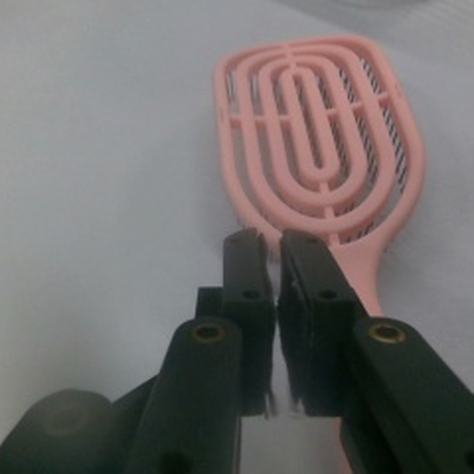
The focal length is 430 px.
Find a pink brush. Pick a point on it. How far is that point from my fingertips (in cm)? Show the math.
Where the fingertips would meet: at (266, 261), depth ≈ 11.2 cm
Pink brush: at (320, 143), depth ≈ 16.0 cm
Ahead = object depth - fingertip depth = 16.0 - 11.2 = 4.8 cm
Right of the fingertips ≈ 2.4 cm
Down from the fingertips ≈ -4.1 cm
Total distance = √(ahead² + right² + down²) = √(4.8² + 2.4² + (-4.1)²) = 6.8 cm
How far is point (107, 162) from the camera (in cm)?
21.4
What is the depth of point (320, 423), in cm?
14.1
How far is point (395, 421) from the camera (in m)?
0.054
